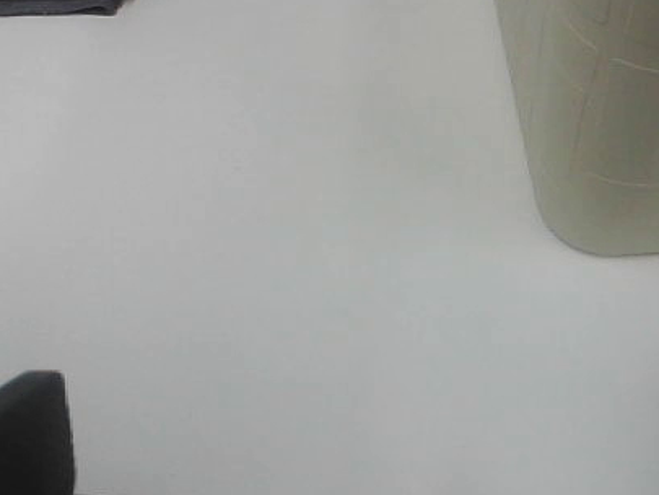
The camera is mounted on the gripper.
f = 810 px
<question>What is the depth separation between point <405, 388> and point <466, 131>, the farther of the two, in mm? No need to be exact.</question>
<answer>69</answer>
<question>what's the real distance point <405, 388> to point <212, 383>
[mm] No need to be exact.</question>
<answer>85</answer>
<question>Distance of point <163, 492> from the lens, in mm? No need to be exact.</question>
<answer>343</answer>
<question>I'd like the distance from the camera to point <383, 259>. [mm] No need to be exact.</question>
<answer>391</answer>
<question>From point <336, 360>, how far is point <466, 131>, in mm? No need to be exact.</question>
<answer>145</answer>
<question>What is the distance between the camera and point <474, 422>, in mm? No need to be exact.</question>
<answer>348</answer>
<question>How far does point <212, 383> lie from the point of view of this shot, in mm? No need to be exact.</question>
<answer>365</answer>
